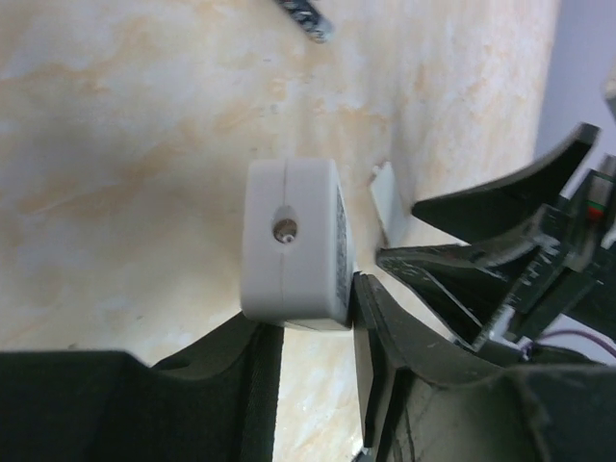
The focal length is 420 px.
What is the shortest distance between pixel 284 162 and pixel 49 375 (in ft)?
0.222

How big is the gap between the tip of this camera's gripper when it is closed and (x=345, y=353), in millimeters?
135

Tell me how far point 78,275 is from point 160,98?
0.059m

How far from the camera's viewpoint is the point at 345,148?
218 mm

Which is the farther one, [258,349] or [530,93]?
[530,93]

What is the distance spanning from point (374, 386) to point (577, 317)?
6.23 inches

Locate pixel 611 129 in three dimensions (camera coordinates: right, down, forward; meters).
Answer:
(0.449, -0.150, 0.590)

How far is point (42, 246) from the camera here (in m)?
0.115

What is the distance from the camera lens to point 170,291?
0.152 m

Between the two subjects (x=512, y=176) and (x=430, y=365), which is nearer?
(x=430, y=365)

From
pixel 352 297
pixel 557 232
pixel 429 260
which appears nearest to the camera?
pixel 352 297

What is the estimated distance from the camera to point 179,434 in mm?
46

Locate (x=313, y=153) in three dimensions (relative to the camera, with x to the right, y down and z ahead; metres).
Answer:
(0.003, -0.037, 0.198)

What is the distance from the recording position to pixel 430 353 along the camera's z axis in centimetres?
8.4

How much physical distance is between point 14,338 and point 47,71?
0.233 ft

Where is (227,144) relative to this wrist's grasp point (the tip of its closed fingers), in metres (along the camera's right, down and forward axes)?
(-0.036, -0.052, 0.008)

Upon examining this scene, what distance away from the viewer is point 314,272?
87 mm

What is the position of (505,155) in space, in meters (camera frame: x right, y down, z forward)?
(0.236, -0.090, 0.485)

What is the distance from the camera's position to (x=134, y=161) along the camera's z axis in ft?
0.426

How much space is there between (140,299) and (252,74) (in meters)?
0.091

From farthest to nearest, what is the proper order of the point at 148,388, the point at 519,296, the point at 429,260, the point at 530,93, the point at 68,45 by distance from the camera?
the point at 530,93 > the point at 429,260 > the point at 519,296 > the point at 68,45 > the point at 148,388

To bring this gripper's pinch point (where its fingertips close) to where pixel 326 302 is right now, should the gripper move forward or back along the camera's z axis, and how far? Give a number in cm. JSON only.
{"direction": "back", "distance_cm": 6.2}

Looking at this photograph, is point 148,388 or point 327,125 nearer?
point 148,388

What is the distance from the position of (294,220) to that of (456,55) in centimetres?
27.6

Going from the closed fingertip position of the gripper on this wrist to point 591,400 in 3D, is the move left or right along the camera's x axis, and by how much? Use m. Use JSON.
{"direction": "right", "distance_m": 0.016}

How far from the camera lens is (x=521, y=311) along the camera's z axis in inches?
8.03

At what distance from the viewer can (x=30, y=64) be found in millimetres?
104
